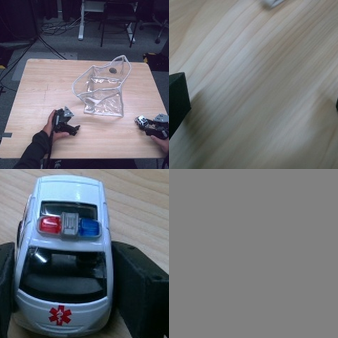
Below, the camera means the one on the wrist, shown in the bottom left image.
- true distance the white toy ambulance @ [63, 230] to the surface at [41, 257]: 0.012 meters
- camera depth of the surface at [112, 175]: 0.153 meters
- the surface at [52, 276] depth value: 0.079 meters
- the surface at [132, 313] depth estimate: 0.080 meters
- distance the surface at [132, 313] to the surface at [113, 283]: 0.015 meters
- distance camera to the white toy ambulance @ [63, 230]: 0.079 meters
